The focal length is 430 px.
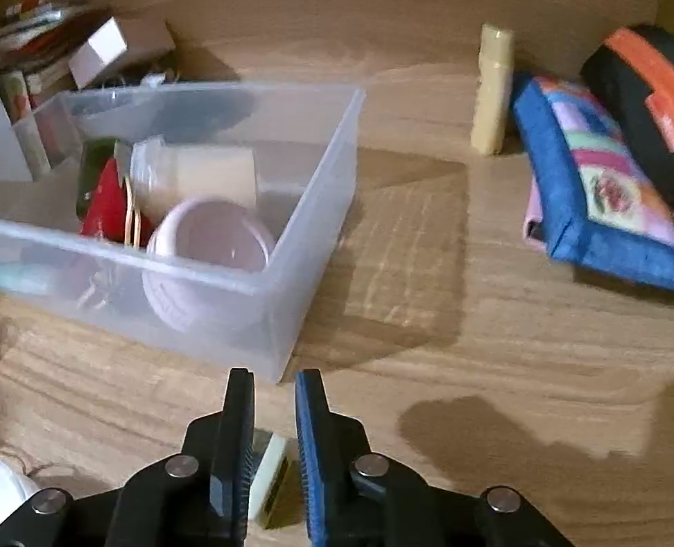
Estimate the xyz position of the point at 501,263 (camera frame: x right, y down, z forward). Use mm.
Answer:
(97, -6, 240)

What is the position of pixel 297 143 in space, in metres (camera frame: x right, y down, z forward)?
(-0.025, -0.086, 0.274)

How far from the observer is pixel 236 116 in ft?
0.882

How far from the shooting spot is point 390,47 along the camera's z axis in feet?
1.055

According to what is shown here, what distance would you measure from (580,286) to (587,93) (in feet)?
0.491

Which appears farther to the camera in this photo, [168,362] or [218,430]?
[168,362]

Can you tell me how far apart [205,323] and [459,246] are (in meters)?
0.156

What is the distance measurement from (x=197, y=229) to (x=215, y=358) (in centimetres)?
5.9

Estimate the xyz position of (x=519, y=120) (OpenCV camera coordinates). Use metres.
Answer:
(0.133, -0.107, 0.274)

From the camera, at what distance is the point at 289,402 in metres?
0.182

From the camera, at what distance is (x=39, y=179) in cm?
27.8

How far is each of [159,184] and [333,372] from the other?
0.124m

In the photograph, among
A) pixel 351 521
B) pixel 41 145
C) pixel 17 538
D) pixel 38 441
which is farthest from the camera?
pixel 41 145

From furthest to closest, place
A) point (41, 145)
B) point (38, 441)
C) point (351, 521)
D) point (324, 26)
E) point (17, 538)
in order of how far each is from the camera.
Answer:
point (324, 26) > point (41, 145) > point (38, 441) > point (351, 521) > point (17, 538)

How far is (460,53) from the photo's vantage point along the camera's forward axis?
312 millimetres

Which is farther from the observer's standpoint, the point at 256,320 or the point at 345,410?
the point at 345,410

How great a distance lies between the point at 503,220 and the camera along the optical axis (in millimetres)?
267

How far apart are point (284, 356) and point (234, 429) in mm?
100

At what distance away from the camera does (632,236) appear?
0.590 ft

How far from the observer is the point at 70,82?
311mm

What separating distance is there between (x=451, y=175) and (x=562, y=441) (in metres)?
0.202

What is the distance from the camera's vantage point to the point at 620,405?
172mm
